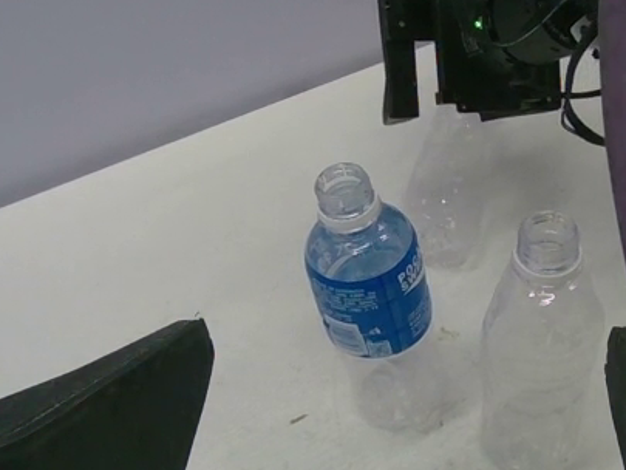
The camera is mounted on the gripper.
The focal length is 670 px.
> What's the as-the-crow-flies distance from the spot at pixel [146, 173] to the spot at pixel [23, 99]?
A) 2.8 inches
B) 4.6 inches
B
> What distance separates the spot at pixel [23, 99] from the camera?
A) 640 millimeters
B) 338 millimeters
A
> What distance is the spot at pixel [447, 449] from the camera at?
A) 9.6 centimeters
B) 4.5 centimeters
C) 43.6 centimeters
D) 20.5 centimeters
C
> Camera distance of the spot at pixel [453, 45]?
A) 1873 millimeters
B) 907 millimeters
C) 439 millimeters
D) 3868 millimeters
C
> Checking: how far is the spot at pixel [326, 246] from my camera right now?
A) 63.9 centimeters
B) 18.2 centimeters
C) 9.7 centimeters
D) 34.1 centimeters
D
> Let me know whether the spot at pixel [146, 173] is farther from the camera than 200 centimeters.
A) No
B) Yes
A
